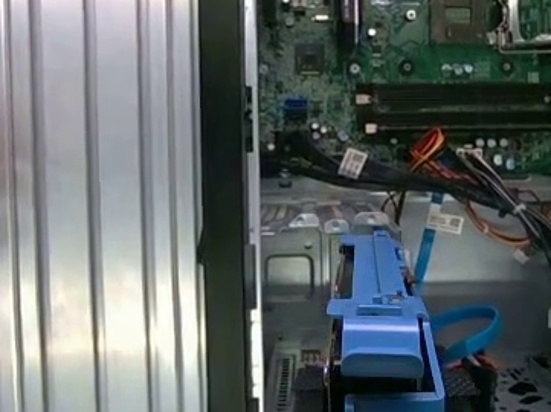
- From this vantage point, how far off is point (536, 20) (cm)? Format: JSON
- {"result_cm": 42.4}
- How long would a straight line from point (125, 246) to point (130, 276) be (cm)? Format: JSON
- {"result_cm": 2.4}
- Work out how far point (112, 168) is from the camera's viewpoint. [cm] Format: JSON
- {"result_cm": 46.9}
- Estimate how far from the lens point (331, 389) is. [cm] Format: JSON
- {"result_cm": 13.4}
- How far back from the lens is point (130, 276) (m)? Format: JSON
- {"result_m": 0.478}
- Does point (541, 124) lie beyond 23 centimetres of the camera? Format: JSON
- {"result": true}
